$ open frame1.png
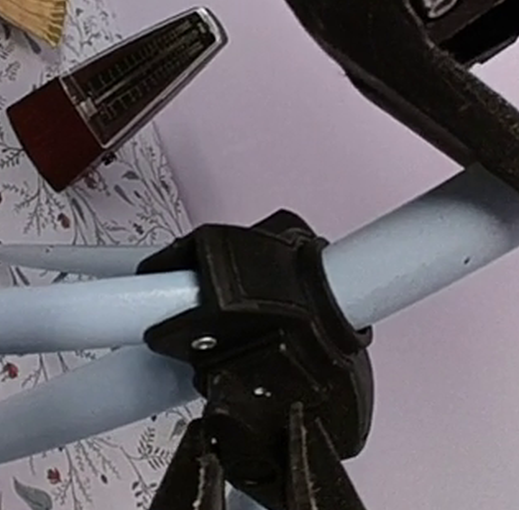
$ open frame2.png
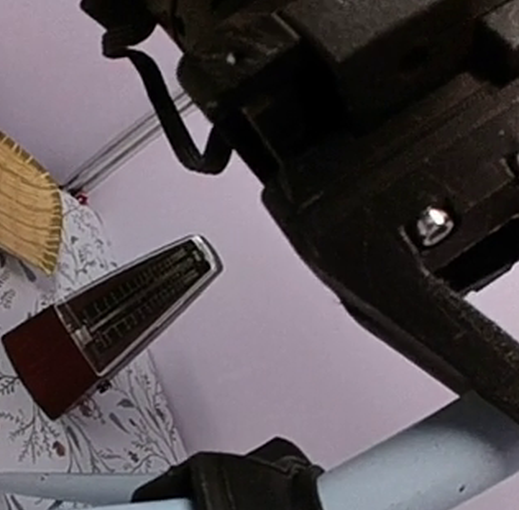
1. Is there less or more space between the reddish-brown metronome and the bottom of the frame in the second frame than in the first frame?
less
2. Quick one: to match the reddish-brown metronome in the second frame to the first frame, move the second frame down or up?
up
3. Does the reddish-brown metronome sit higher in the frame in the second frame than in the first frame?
no
